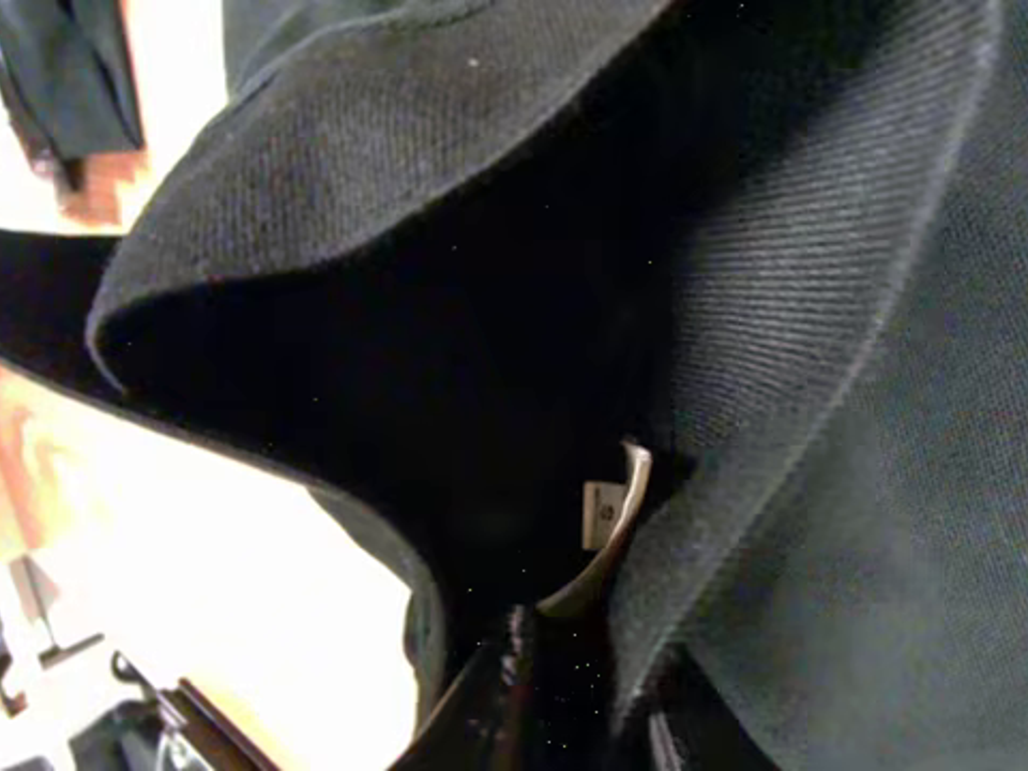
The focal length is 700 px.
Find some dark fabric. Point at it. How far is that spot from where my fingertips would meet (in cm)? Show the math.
Where the fingertips would meet: at (593, 638), depth ≈ 9.5 cm
Dark fabric: at (61, 39), depth ≈ 29.1 cm
Forward = object depth - fingertip depth = 29.1 - 9.5 = 19.6 cm
Right of the fingertips ≈ -22.6 cm
Down from the fingertips ≈ -18.0 cm
Straight-line distance = √(forward² + right² + down²) = √(19.6² + (-22.6)² + (-18.0)²) = 34.9 cm
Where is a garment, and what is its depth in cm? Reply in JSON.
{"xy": [562, 258], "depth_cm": 12.9}
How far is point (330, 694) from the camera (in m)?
0.36
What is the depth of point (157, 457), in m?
0.42
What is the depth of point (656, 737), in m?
0.06
